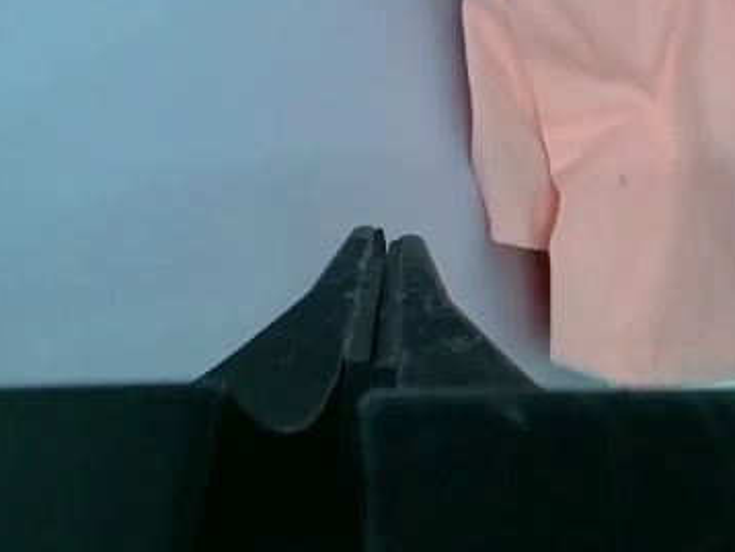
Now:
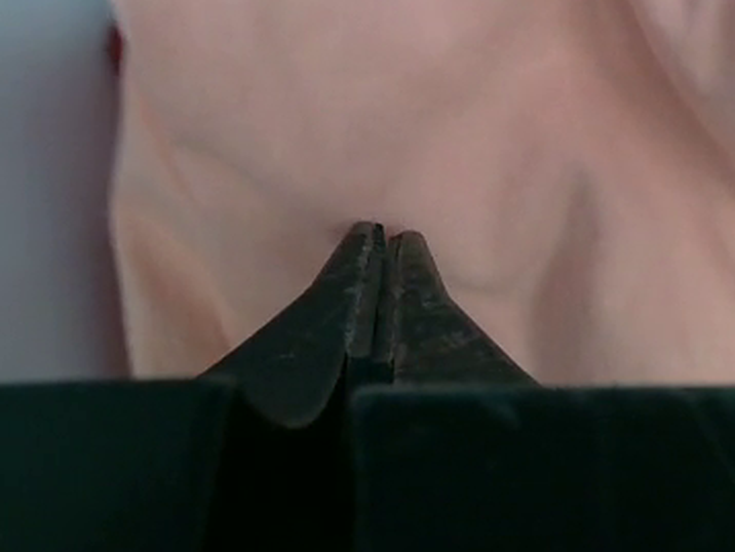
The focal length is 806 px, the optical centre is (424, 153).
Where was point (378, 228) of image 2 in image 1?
moved
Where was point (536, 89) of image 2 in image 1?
out of view
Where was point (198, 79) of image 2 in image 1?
out of view
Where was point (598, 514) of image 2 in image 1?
on the gripper
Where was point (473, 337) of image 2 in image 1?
on the gripper
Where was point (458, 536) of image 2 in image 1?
on the gripper
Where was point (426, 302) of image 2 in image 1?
on the gripper
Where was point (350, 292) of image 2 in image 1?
on the gripper
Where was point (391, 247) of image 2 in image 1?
on the gripper
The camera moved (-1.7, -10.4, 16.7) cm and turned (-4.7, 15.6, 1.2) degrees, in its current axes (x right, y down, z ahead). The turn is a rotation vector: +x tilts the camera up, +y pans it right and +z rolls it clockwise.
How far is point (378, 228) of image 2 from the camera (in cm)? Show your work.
Match in image 1: it moved, so can't triangulate
Estimated depth ≈ 14.1 cm
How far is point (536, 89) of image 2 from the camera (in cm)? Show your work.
Match in image 1: out of view, so can't triangulate
Estimated depth ≈ 14.9 cm
